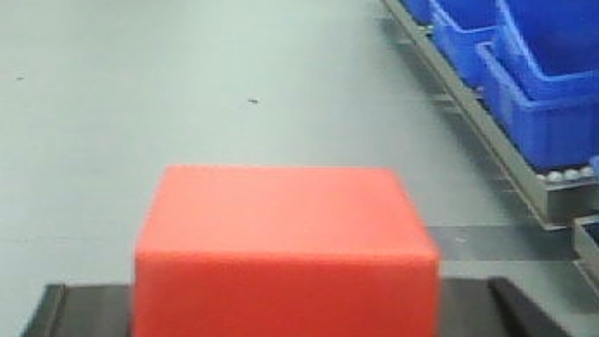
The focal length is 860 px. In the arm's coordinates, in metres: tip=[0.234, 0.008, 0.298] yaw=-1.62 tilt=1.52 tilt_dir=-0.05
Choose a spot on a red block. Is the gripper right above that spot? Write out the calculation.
Red block: at (285, 336)
Going straight down, the gripper lands at: (272, 323)
Gap right in the picture ~ 0.001 m
Gap up in the picture ~ -0.009 m
Picture right, in the arm's axes = (cos(yaw), sin(yaw)) = (cos(-1.62), sin(-1.62)) = (-0.049, -0.999)
Picture up, in the arm's axes = (-sin(yaw), cos(yaw)) = (0.999, -0.049)
Move = gap right * picture right + gap up * picture up = 0.001 * (-0.049, -0.999) + (-0.009) * (0.999, -0.049) = (-0.009, -0.001) m
Target = tip + move = (0.234, 0.008) + (-0.009, -0.001) = (0.225, 0.007) m
Distance to move = sqrt((-0.009)**2 + (-0.001)**2) = 0.009 m
Lined up (within 0.02 m)? 0.009 < 0.02, so yes
